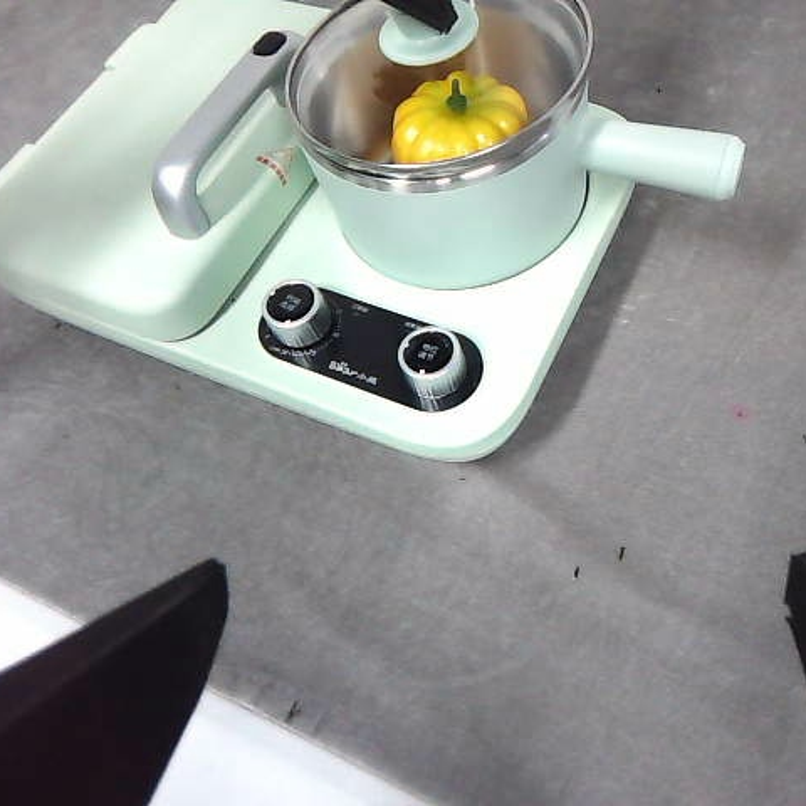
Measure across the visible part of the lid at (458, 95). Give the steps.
Actual span ≈ 15.4 cm
Endpoints: (287, 95), (583, 95)
Span in the image = 583 − 287 = 296 px
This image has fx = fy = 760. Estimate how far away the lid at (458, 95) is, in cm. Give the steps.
Depth = focal length × actual span / span in the image = 760 × 15.4 / 296 = 39.5 cm
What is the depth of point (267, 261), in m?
0.46
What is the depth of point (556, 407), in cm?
44.9
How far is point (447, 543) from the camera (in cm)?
41.6
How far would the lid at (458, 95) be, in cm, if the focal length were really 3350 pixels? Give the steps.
Depth = focal length × actual span / span in the image = 3350 × 15.4 / 296 = 174.3 cm
